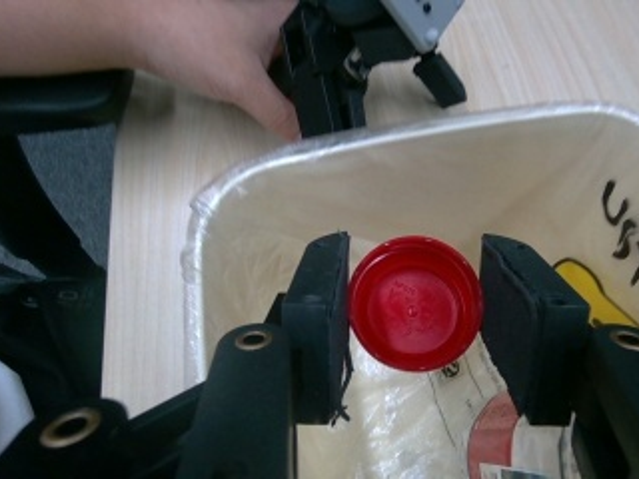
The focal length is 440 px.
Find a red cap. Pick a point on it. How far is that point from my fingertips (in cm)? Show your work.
Where the fingertips would meet: at (411, 264), depth ~ 11.2 cm
Red cap: at (414, 288), depth ~ 9.5 cm
Forward = object depth - fingertip depth = 9.5 - 11.2 = -1.7 cm
Right of the fingertips ~ -0.1 cm
Down from the fingertips ~ 0.4 cm
Total distance = sqrt(forward**2 + right**2 + down**2) = sqrt((-1.7)**2 + (-0.1)**2 + 0.4**2) = 1.7 cm
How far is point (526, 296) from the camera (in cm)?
7.6
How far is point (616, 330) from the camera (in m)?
0.070
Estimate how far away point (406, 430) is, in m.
0.230
